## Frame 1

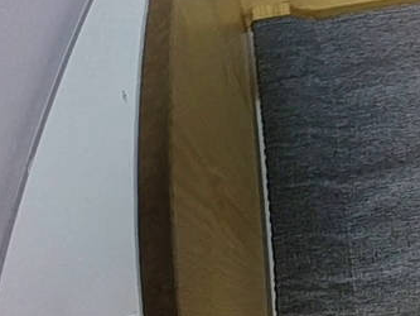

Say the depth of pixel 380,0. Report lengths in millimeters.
321 millimetres
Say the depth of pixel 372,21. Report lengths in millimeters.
315 millimetres
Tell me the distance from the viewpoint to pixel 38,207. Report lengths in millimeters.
423 millimetres
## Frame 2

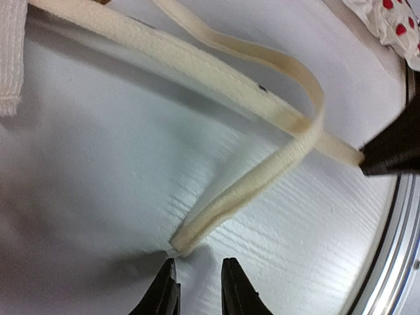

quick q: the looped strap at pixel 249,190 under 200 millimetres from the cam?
yes
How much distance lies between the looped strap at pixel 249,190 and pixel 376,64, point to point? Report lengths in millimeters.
222 millimetres
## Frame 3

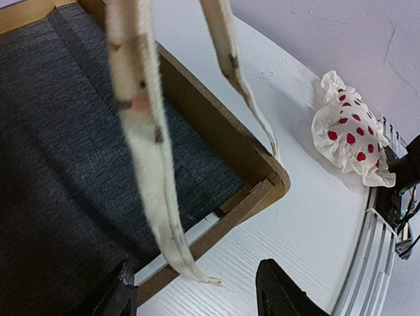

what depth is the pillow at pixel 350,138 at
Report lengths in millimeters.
344 millimetres
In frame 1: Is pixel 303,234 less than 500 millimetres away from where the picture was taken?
yes
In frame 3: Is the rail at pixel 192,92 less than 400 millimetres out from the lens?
yes
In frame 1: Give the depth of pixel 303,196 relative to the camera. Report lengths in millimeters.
279 millimetres
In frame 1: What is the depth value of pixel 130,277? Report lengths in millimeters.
370 millimetres
